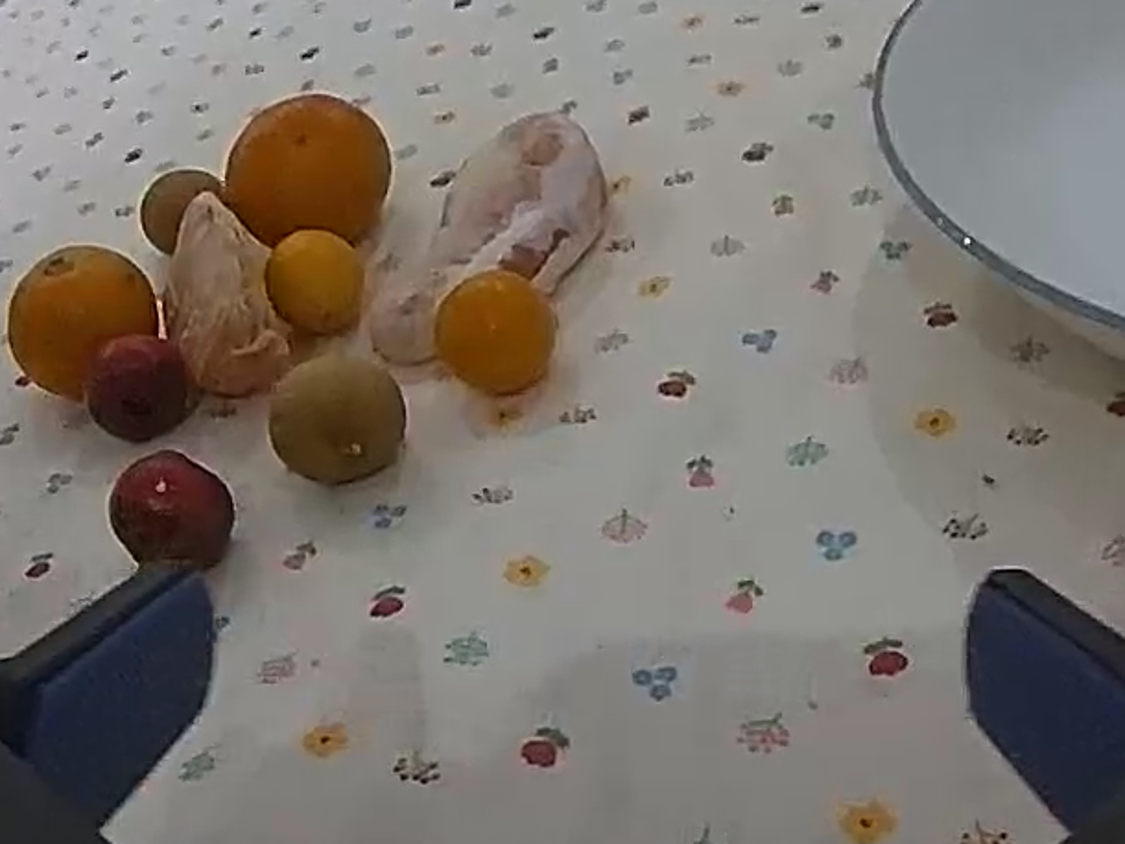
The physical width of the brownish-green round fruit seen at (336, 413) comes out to 1 inch.
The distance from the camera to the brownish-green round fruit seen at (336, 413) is 11 inches.
